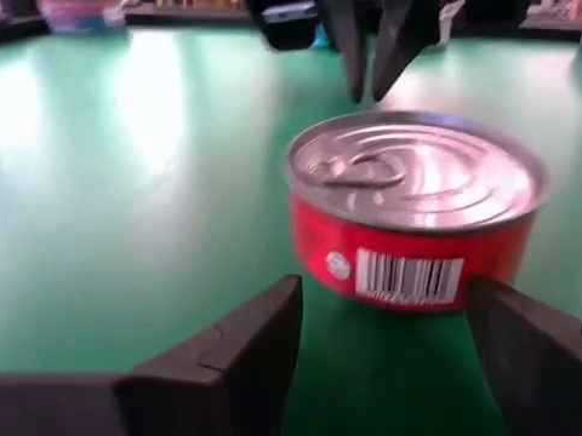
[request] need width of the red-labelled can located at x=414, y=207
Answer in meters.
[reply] Roughly 0.067 m
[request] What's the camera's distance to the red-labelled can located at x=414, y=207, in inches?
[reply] Roughly 4.1 in
